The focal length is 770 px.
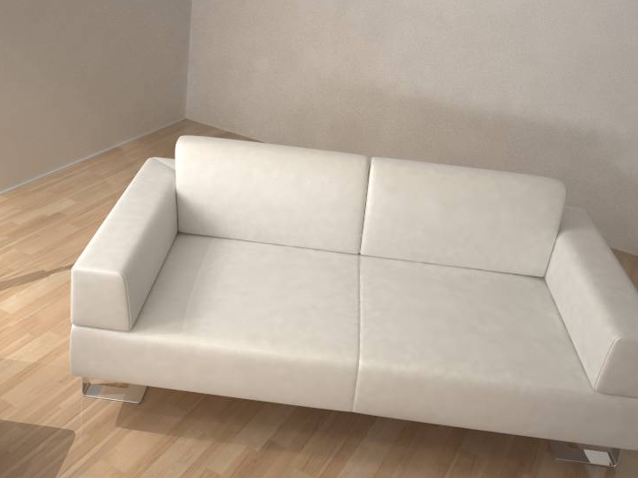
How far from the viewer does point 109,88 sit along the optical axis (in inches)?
171

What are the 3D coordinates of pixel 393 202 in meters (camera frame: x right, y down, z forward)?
(0.27, -0.14, 2.87)

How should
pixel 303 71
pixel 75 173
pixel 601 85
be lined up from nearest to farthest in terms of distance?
pixel 601 85 < pixel 75 173 < pixel 303 71

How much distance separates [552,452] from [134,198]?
1.65 metres

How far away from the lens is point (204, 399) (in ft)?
9.11

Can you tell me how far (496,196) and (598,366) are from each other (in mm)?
718

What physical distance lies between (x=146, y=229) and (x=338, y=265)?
71 centimetres

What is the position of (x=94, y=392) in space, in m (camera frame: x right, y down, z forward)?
(-0.76, 0.51, 2.73)

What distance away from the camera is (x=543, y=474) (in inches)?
105

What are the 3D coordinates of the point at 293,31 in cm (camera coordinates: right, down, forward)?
(-15, -124, 449)

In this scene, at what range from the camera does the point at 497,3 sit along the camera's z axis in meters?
3.87

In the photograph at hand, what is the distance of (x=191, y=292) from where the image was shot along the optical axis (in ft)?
8.54

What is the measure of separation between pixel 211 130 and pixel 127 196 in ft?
7.58

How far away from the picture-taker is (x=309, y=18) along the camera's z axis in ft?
14.5

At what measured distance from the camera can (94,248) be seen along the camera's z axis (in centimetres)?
242

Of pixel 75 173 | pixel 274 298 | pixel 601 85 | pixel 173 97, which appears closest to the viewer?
pixel 274 298

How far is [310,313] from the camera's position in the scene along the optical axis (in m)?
2.57

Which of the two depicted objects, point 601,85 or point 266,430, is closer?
point 266,430

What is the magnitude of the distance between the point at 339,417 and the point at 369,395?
346 mm

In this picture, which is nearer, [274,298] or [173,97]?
[274,298]

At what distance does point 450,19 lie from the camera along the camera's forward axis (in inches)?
158

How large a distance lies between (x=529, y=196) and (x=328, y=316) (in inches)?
35.1

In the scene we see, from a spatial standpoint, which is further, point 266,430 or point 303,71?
point 303,71
